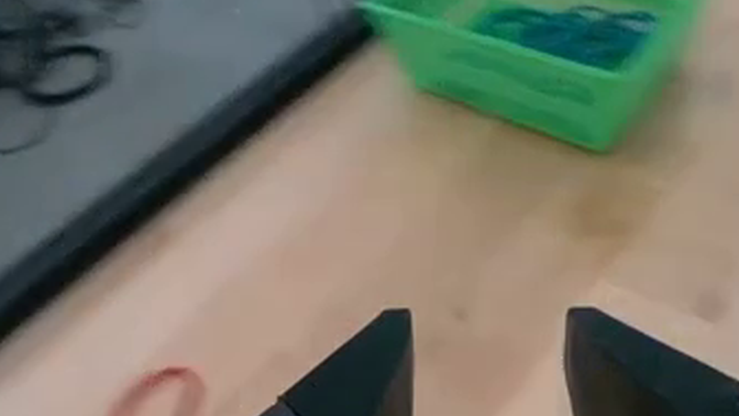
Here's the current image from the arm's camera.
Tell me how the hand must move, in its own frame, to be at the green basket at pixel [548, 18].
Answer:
Right 6.1 centimeters, up 2.8 centimeters, forward 32.6 centimeters
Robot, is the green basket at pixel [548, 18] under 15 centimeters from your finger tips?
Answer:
No
